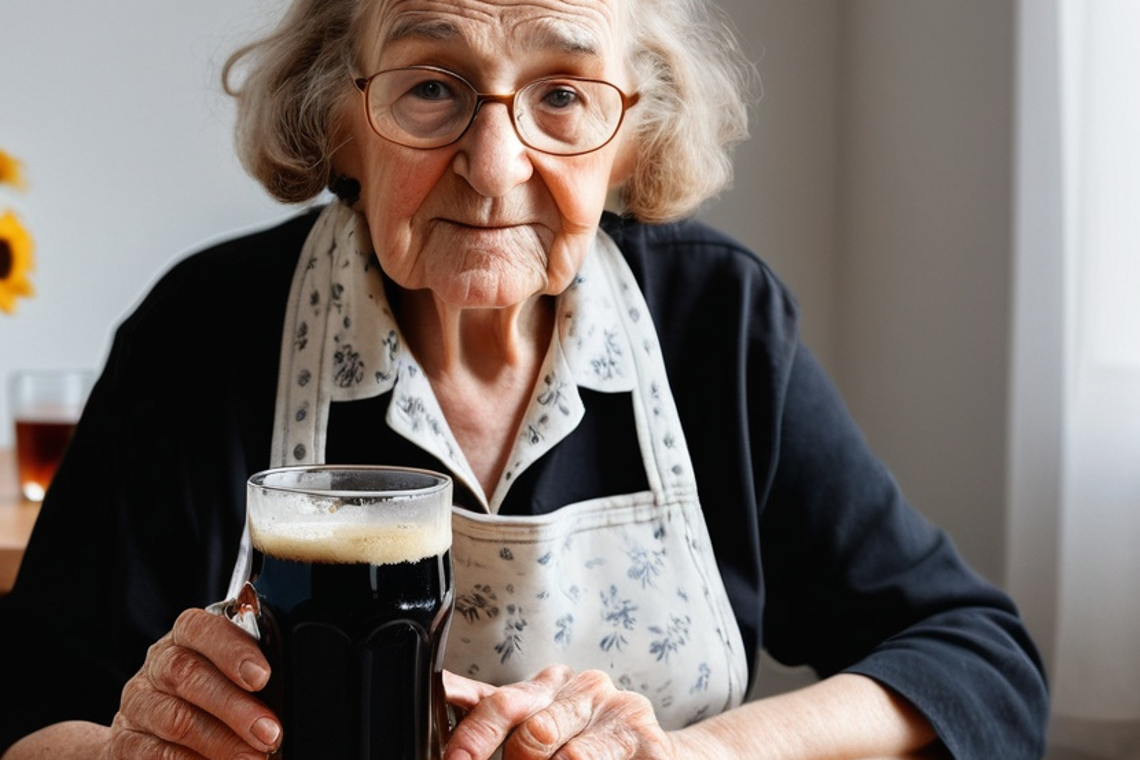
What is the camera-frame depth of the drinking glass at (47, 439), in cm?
231.1
